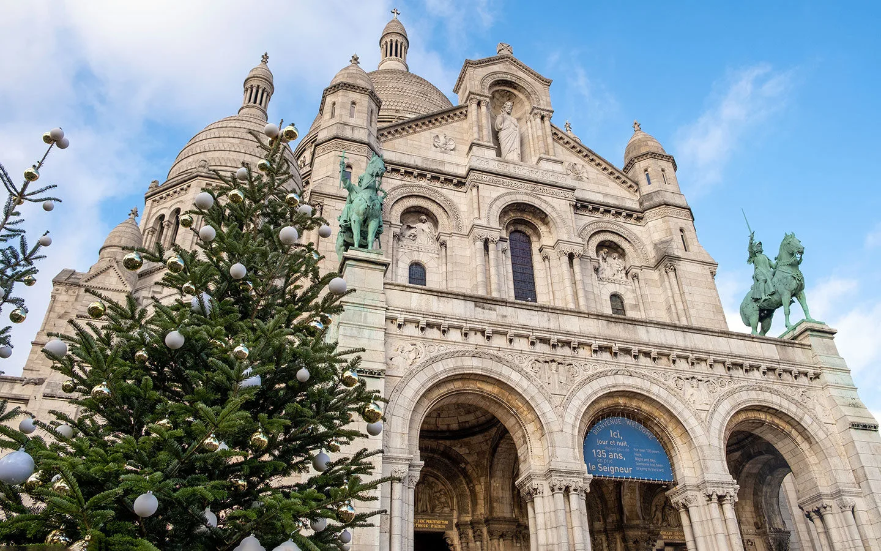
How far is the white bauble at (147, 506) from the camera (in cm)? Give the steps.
Endpoints: (146, 492), (146, 517)
Actual span ≈ 22.2 cm
Apparent span = 517 − 492 = 25 px
Focal length ≈ 640 px
Depth = focal length × actual span / apparent span = 640 × 22.2 / 25 = 568.3 cm
